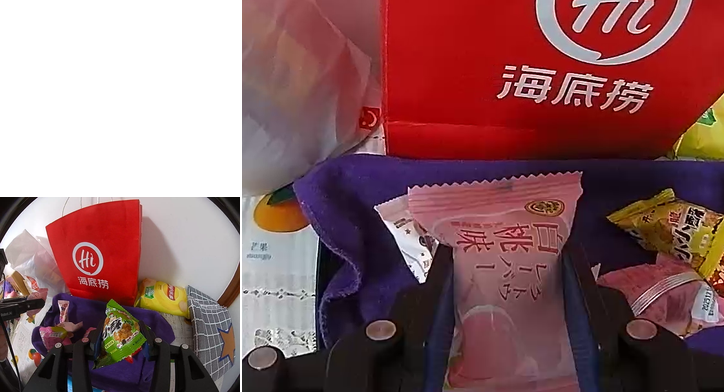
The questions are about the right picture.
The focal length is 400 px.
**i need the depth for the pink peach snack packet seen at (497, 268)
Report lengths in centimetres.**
10.5

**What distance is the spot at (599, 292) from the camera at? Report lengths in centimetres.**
9.2

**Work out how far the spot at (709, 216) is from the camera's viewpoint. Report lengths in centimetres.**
22.8

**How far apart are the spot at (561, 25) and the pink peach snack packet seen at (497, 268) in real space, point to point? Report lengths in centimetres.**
13.1

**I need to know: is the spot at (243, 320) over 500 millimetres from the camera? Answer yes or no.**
no

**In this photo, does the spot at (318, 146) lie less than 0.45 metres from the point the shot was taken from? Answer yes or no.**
yes

